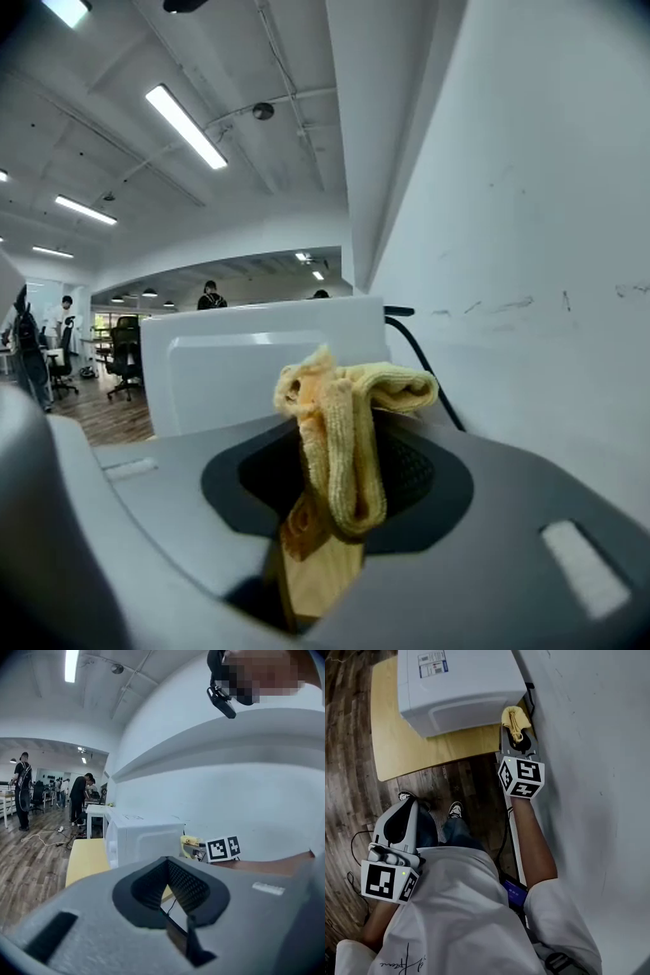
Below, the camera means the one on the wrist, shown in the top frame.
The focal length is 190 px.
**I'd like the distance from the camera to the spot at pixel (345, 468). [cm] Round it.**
7 cm.

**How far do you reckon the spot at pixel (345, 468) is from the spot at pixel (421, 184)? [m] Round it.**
roughly 0.48 m

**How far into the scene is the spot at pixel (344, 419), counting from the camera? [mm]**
That's 80 mm.

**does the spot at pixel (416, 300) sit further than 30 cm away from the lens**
Yes

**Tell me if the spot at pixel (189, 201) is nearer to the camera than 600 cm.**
Yes

